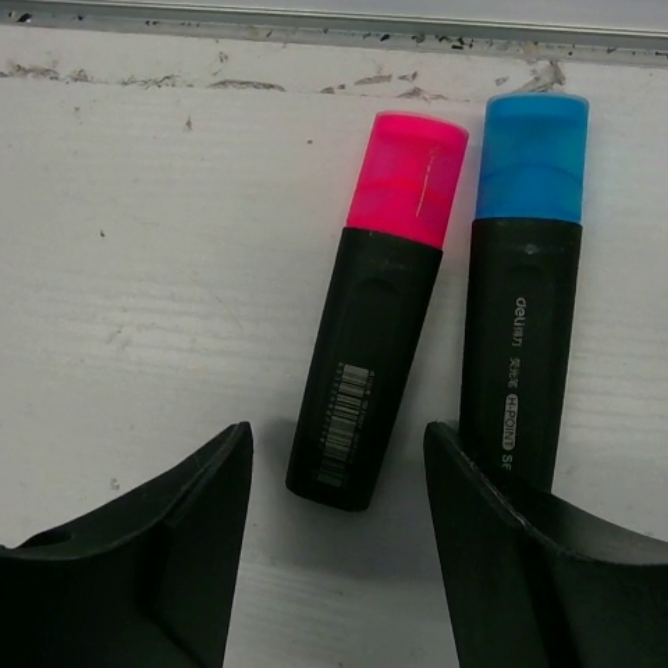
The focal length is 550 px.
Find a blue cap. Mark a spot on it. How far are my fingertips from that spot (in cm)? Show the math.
Where the fingertips would meet: pixel (337, 408), depth ≈ 14.9 cm
Blue cap: pixel (536, 131), depth ≈ 13.6 cm
Forward = object depth - fingertip depth = 13.6 - 14.9 = -1.3 cm
Right of the fingertips ≈ 5.0 cm
Down from the fingertips ≈ -7.1 cm
Distance = √(forward² + right² + down²) = √((-1.3)² + 5.0² + (-7.1)²) = 8.8 cm
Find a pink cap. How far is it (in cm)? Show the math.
Position in the image: (407, 184)
Edge pixels: (394, 234), (422, 116)
Apparent size = √((422 - 394)² + (234 - 116)²) = 121 px
Physical size ≈ 3.2 cm
Depth = focal length × physical size / apparent size = 550 × 3.2 / 121 = 14.5 cm
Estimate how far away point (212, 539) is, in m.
0.098
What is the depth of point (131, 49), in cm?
17.1
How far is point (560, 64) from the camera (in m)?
0.152
